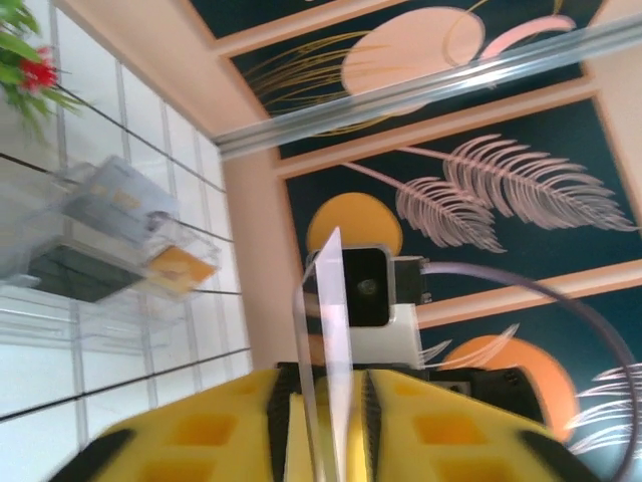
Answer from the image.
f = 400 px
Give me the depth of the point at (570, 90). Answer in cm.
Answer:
74.5 centimetres.
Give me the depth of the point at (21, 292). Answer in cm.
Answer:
30.4 centimetres.
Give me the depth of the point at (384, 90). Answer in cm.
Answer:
78.7 centimetres.
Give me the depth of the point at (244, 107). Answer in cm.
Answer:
75.4 centimetres.
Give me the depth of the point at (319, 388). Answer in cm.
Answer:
9.0 centimetres.
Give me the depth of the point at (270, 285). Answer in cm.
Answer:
79.2 centimetres.
